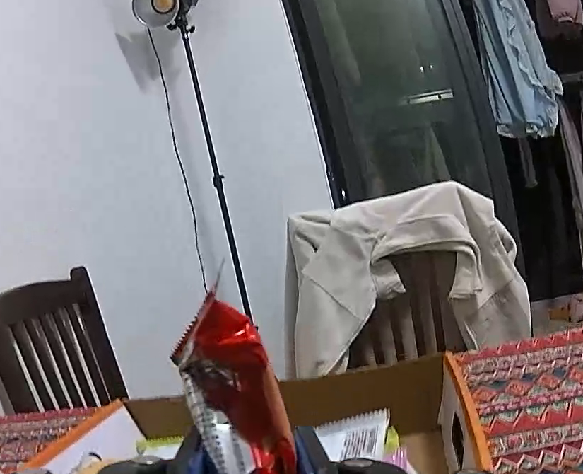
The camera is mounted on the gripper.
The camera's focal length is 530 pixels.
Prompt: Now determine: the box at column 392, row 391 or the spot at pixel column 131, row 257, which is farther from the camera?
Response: the spot at pixel column 131, row 257

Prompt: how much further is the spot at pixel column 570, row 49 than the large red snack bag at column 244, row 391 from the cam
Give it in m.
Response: ~2.50 m

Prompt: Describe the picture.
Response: A shiny red packet is held above an open box on a patterned cloth, with chairs, a lamp on a stand and hanging clothes behind.

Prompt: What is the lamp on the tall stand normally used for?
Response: It is normally used to light up an area.

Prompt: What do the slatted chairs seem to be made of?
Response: They seem to be made of dark wood.

